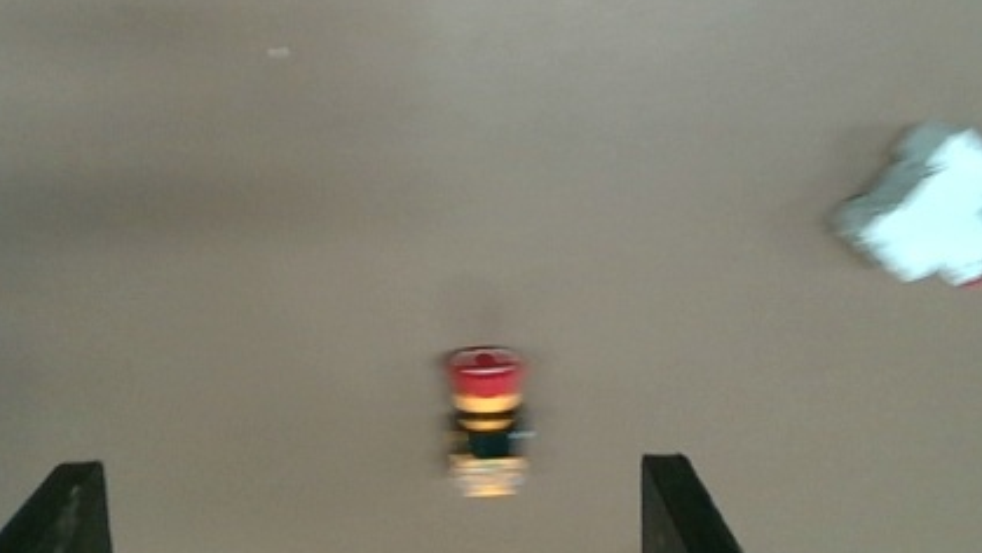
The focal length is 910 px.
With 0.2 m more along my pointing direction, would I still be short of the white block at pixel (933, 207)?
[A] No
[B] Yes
B
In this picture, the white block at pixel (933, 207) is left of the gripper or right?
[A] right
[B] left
A
